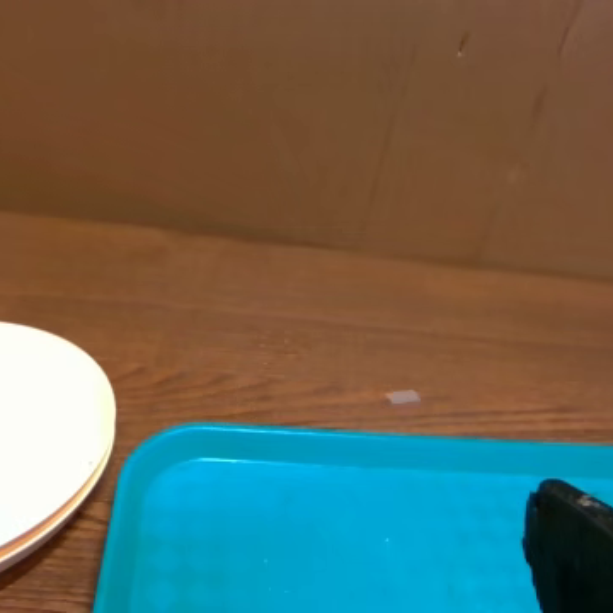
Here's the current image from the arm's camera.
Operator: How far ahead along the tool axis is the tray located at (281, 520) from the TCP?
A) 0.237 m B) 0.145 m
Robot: B)
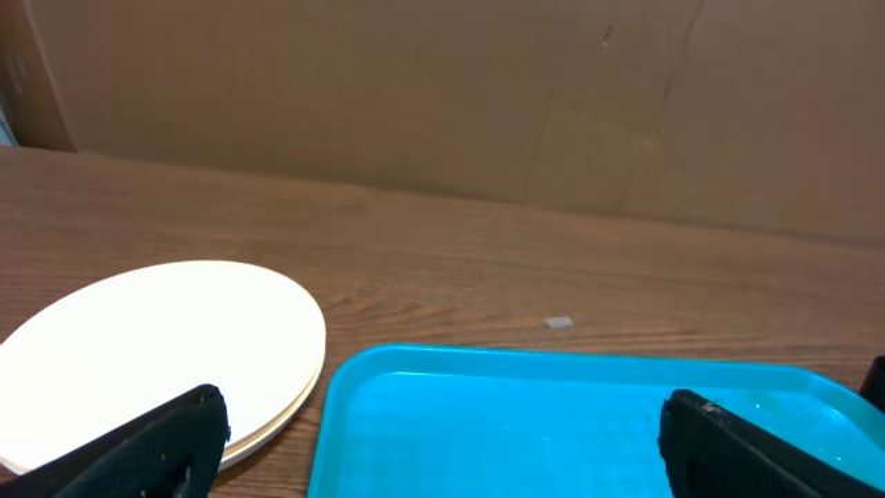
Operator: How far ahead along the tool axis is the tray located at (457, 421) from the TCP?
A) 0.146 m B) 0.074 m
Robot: A)
